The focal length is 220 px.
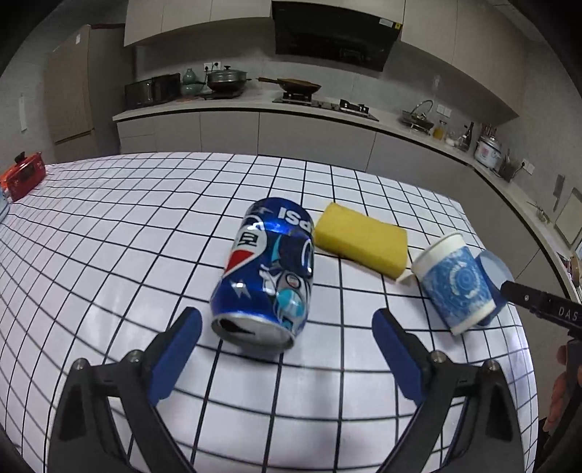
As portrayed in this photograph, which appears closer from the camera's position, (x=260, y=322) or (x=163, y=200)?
(x=260, y=322)

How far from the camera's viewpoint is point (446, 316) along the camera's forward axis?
158mm

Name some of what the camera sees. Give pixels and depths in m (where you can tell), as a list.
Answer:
- dented blue Pepsi can (267, 271): 0.130 m
- red box (23, 174)
- checked tablecloth (109, 236): 0.214 m
- yellow sponge (360, 238): 0.216 m

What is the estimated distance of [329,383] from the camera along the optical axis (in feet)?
0.446

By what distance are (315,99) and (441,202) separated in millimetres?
1557

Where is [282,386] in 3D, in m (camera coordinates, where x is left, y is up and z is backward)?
(0.001, -0.095, -0.133)

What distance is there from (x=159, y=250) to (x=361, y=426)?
0.793 feet

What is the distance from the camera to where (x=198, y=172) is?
1.091 ft

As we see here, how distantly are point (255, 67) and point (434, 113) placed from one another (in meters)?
1.630

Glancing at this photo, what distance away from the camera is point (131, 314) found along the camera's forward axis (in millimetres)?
154

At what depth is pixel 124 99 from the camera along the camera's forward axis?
4.256 ft

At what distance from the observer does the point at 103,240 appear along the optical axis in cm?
20.8

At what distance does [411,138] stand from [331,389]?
1.601 metres

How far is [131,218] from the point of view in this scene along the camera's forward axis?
0.240 meters

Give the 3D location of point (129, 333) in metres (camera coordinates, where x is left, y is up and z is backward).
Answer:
(0.128, -0.069, -0.142)

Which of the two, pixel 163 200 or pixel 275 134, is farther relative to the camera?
pixel 275 134

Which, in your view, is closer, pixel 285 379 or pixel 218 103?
pixel 285 379

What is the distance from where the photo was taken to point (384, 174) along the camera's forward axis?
1419 mm
